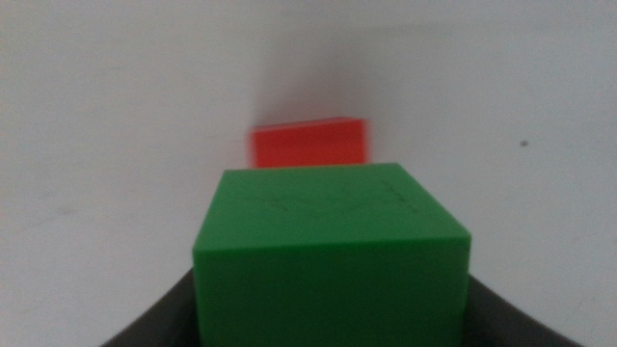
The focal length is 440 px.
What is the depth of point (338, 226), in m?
0.096
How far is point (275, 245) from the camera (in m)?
0.087
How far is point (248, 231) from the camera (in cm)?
9.3
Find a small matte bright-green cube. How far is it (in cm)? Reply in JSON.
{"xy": [332, 252], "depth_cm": 8.8}
